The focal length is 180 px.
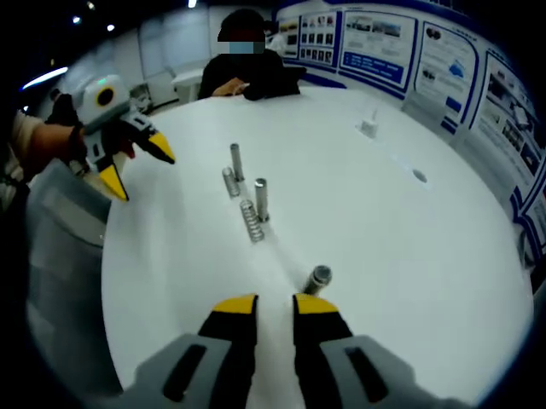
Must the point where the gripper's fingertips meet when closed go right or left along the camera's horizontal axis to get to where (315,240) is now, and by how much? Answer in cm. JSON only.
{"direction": "right", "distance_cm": 4.0}

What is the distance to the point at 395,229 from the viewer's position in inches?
8.13

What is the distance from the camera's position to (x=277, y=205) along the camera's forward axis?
0.748 feet

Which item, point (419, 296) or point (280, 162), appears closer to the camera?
point (419, 296)

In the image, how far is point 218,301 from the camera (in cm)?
15.0

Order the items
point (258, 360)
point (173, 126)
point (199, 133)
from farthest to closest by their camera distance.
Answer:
point (173, 126)
point (199, 133)
point (258, 360)

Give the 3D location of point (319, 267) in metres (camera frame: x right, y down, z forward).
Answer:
(0.030, 0.040, 0.118)

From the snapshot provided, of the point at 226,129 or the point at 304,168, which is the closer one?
the point at 304,168

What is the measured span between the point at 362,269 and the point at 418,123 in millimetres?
877

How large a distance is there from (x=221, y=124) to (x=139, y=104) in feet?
8.059

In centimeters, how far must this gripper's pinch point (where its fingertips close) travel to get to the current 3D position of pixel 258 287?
4.4

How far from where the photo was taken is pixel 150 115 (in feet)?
9.490

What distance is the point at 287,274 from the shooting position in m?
0.171

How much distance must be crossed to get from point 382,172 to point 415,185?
78 mm

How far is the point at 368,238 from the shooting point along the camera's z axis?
0.199 meters

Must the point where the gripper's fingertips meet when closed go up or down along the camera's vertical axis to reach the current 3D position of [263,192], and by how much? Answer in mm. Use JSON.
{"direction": "up", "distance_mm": 80}

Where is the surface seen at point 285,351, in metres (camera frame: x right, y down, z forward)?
(0.008, 0.125, 0.122)

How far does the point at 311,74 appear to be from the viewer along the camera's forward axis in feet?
8.411

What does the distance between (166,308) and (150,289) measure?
32 millimetres

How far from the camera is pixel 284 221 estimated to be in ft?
0.697

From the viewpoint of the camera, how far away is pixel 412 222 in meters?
0.214

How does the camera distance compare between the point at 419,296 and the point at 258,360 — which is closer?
the point at 258,360

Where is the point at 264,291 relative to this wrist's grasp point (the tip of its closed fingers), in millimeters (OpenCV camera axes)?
(-16, 16, 34)

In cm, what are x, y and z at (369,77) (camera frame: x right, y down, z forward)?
(122.9, -175.1, 162.4)

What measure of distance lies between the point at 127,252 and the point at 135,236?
2.6cm

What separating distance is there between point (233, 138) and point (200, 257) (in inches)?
10.20

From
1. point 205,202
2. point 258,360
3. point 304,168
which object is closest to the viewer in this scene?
point 258,360
